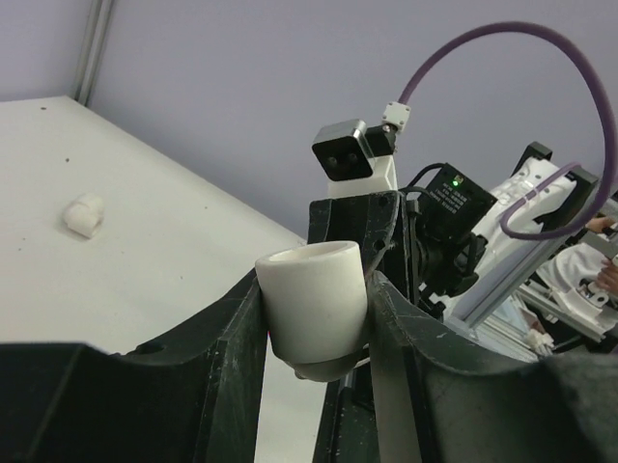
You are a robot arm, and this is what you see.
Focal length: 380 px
What width must the gripper clear to close on the white plastic fitting at (84, 212), in centimeters? Reply in plain English.
Somewhere near 4.6 cm.
